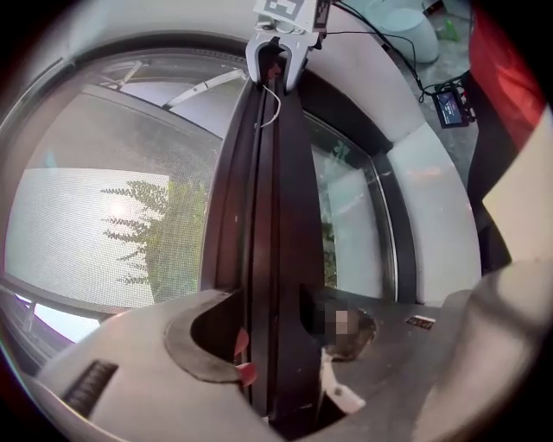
The camera is separated from the surface at (301, 138) by 15.9 cm.
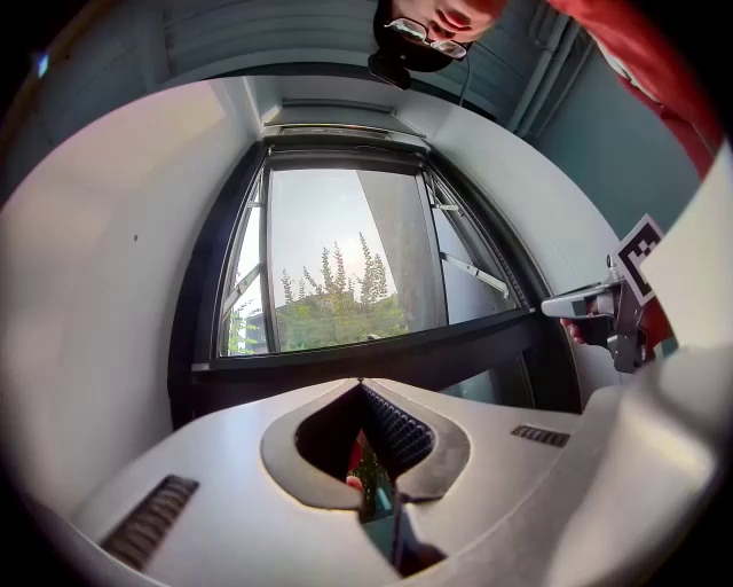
The camera is separated from the surface at (414, 326) by 68.5 cm.
